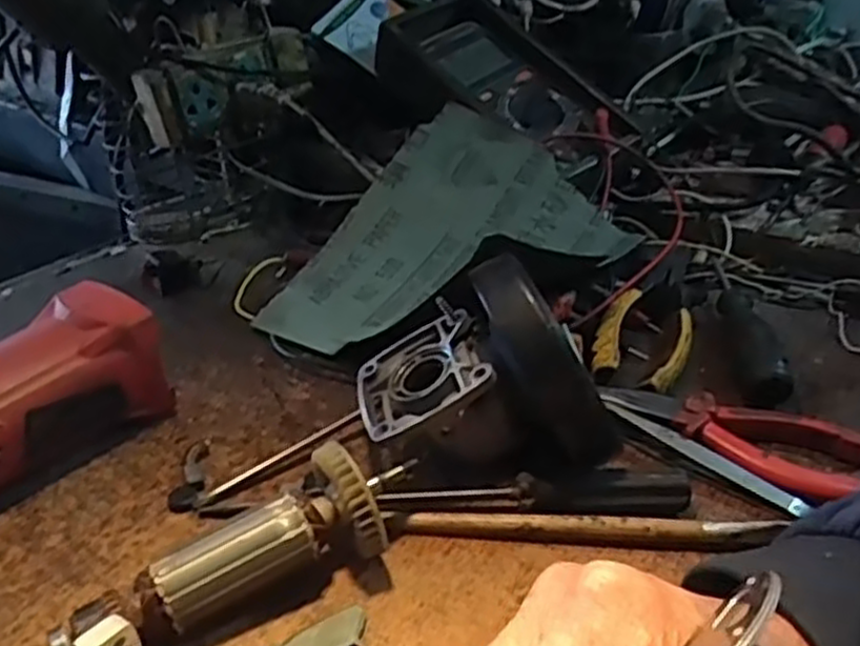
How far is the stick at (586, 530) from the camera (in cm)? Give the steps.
Opposite edges: (386, 525), (775, 535)
Actual span ≈ 16.9 cm
Span in the image = √((775 − 386)² + (535 − 525)²) = 389 px
Focal length ≈ 810 px
Depth = focal length × actual span / span in the image = 810 × 16.9 / 389 = 35.2 cm
